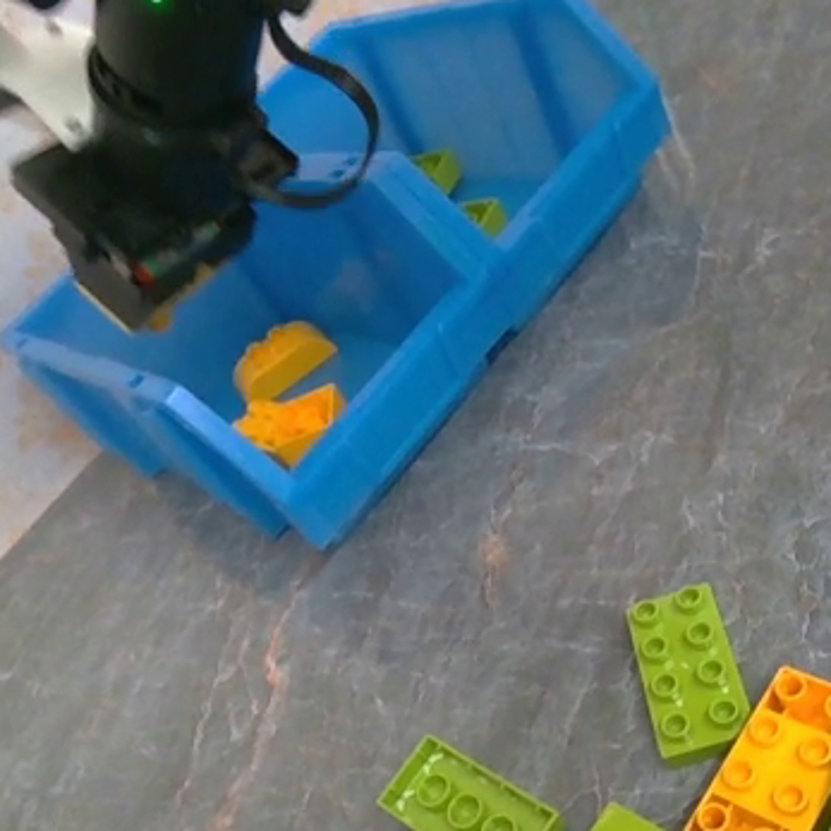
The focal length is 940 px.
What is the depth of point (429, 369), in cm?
43.9
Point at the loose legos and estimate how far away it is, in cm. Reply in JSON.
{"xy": [779, 805], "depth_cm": 26.6}
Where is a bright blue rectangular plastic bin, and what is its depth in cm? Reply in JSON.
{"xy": [362, 465], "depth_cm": 42.8}
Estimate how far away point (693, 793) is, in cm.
30.4
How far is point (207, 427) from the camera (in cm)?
39.5
